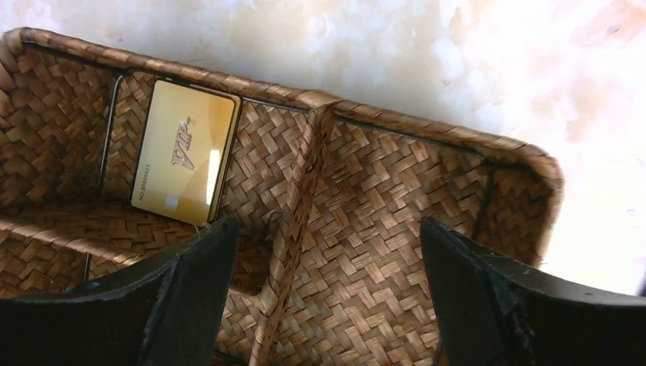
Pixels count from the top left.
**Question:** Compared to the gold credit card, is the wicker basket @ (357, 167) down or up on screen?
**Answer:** Down

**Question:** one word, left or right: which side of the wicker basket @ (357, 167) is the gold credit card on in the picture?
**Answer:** Left

